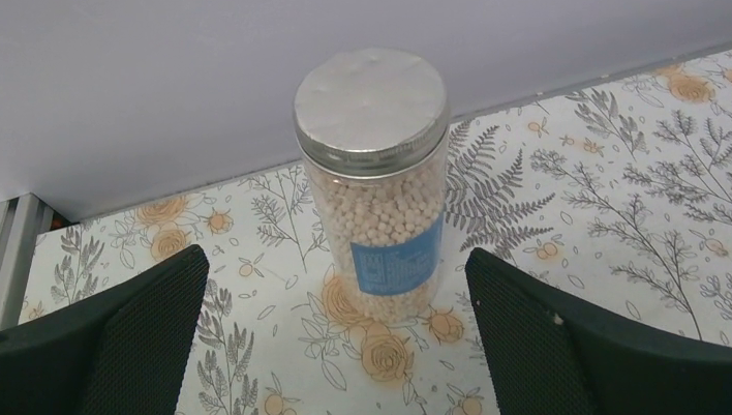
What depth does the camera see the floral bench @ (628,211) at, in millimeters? 293
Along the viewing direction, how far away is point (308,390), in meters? 0.247
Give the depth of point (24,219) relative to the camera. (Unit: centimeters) 33.9
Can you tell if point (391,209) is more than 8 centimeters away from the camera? yes
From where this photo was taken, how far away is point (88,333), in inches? 3.1
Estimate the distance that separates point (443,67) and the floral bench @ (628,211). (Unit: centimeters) 17.3
